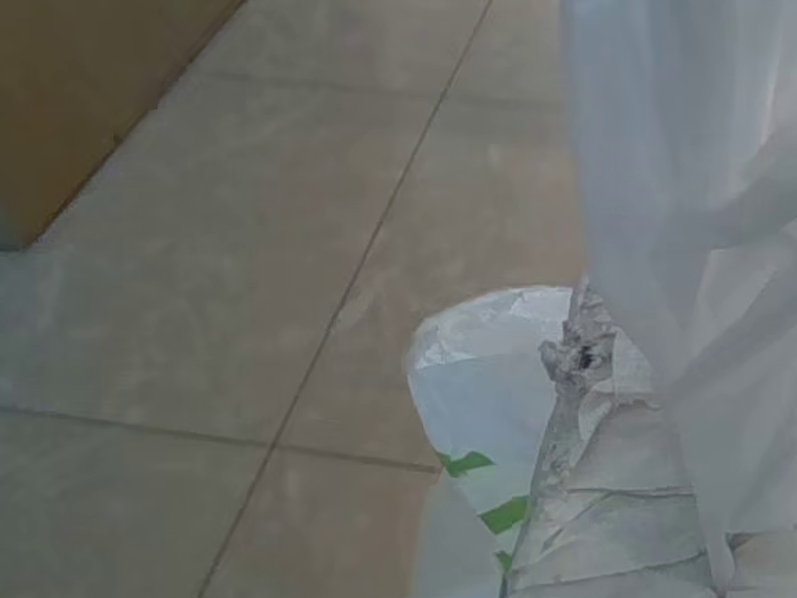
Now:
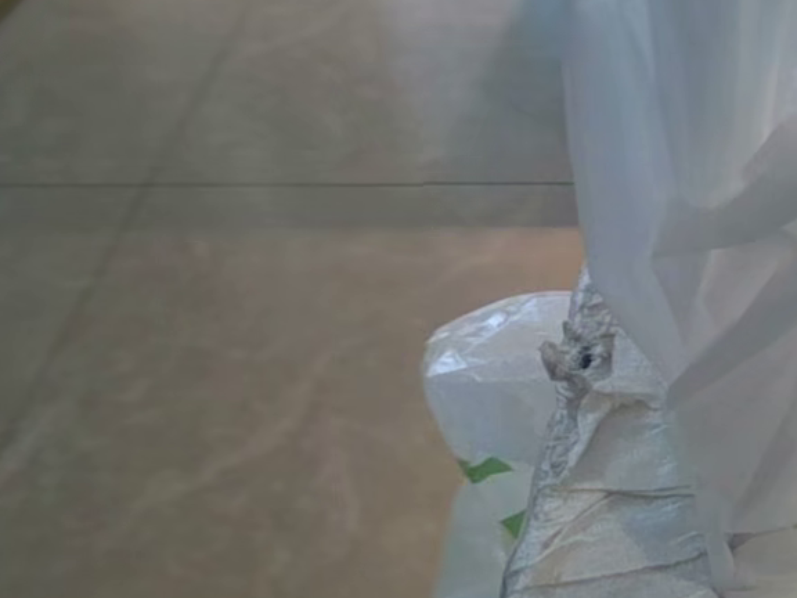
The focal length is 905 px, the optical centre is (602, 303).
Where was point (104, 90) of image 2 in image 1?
[393, 13]
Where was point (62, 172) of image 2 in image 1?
[366, 78]
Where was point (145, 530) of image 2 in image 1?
hidden
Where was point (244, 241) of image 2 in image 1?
[534, 152]
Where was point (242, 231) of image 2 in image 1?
[531, 144]
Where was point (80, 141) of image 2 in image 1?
[378, 54]
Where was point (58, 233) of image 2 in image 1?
[369, 129]
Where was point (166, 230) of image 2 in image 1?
[464, 136]
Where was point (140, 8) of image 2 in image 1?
out of view
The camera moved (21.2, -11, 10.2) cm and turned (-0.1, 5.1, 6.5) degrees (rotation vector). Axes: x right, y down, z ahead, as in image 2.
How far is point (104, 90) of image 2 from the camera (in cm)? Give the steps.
In image 1: (393, 13)
Lens distortion: small
With the camera's turn undone = (393, 13) rotated by (0.1, -5.1, -6.5) degrees = (273, 34)
Shift in x = 273 - 104 = 169 px
Pixels from centre = 273 - 602 = -329 px
Depth = (focal length × move right - pixels from centre × move ahead) / shift = (905 × 21.2 - (-329) × 10.2) / 169 = (19186 - (-3355.8)) / 169 = 22541.8 / 169 = 133.4 cm
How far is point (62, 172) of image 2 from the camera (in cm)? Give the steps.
In image 1: (366, 78)
Lens distortion: small
With the camera's turn undone = (366, 78) rotated by (0.1, -5.1, -6.5) degrees = (253, 103)
Shift in x = 253 - 62 = 191 px
Pixels from centre = 253 - 602 = -349 px
Depth = (focal length × move right - pixels from centre × move ahead) / shift = (905 × 21.2 - (-349) × 10.2) / 191 = (19186 - (-3559.8)) / 191 = 22745.8 / 191 = 119.1 cm
